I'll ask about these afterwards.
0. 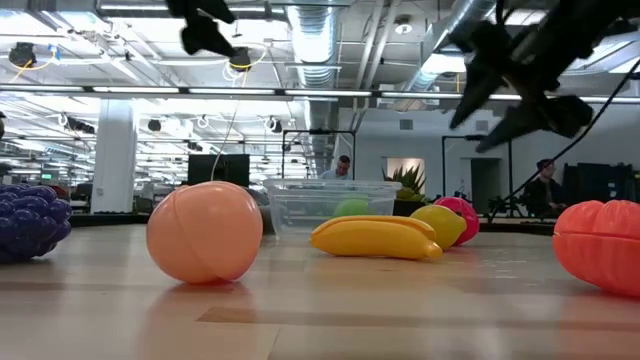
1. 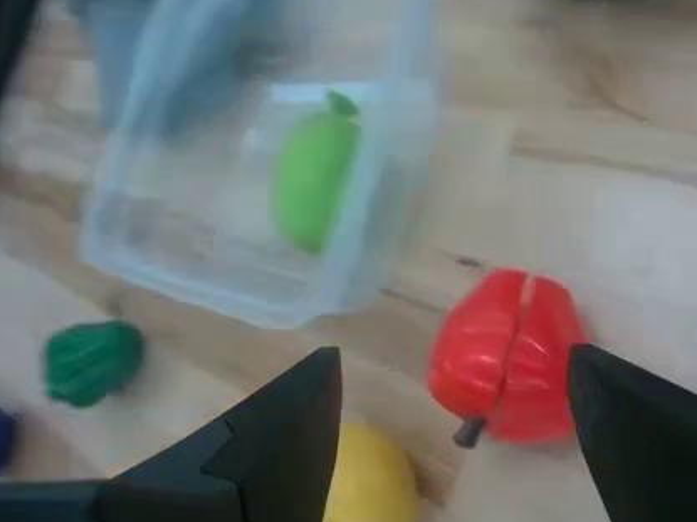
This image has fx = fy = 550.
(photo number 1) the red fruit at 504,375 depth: 174 mm.
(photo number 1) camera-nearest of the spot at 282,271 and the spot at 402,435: The spot at 402,435.
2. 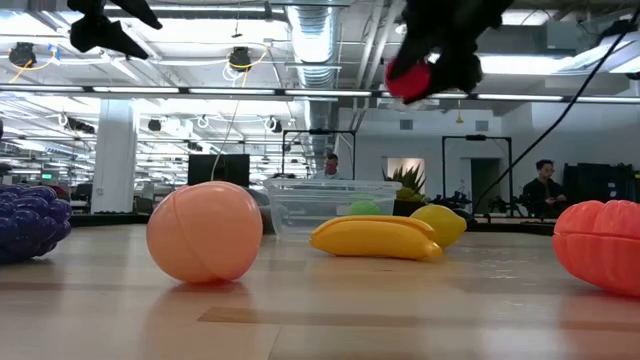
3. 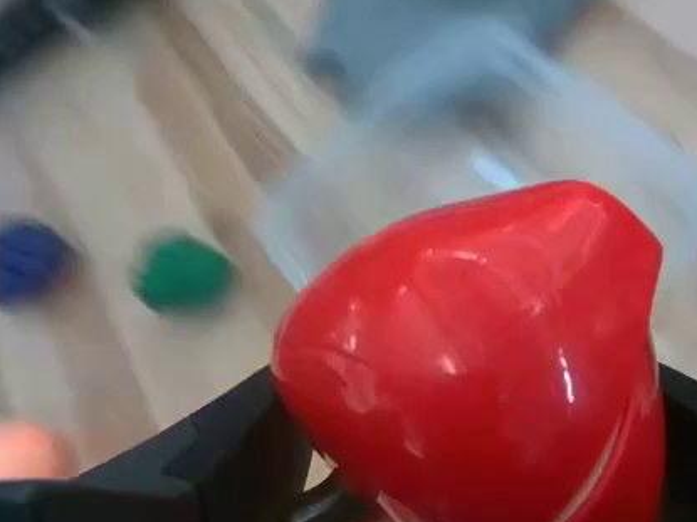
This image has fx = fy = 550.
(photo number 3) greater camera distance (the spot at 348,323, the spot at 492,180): The spot at 492,180.
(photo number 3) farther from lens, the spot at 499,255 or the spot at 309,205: The spot at 309,205.
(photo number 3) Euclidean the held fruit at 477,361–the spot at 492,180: 280 mm.
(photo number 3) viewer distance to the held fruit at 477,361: 63 mm.
